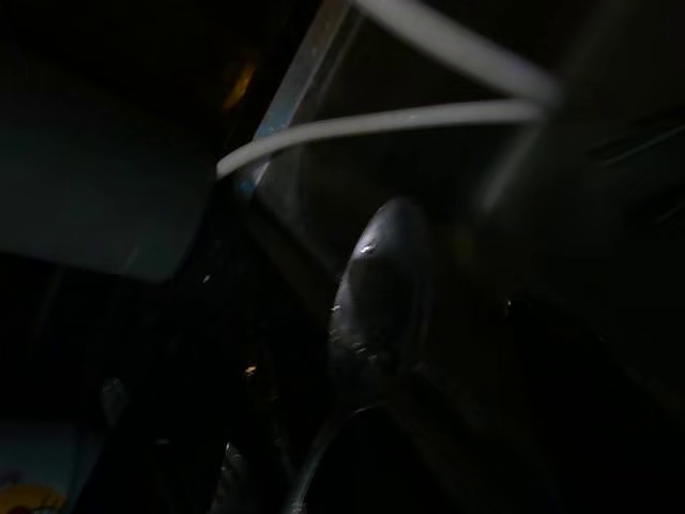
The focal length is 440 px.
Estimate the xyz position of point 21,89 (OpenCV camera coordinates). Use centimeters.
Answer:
(-17.2, -8.9, 23.3)

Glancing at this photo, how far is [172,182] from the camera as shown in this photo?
281 millimetres

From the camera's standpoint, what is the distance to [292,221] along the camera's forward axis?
271mm

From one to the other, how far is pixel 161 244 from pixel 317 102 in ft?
0.457

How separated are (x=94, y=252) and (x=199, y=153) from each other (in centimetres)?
9.7

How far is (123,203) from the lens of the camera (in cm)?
25.7

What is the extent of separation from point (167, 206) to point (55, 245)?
6.5 cm

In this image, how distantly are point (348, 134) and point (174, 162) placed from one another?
0.382ft

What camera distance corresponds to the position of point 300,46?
11.53 inches

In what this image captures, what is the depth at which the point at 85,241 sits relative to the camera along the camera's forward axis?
0.254 metres

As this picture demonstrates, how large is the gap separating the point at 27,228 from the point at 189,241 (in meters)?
0.087

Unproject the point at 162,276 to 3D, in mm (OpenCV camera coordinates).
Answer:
(-122, 15, 291)

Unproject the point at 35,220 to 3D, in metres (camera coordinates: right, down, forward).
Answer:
(-0.168, -0.019, 0.236)

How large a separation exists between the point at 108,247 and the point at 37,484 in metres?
0.150

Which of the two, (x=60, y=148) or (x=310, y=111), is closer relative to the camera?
(x=60, y=148)

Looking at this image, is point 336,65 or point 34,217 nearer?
point 34,217

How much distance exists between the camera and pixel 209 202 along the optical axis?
29.6cm

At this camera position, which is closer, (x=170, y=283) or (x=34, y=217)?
(x=34, y=217)

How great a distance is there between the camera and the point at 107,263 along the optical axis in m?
0.269

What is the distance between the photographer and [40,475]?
266 millimetres

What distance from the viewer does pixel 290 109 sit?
296 millimetres
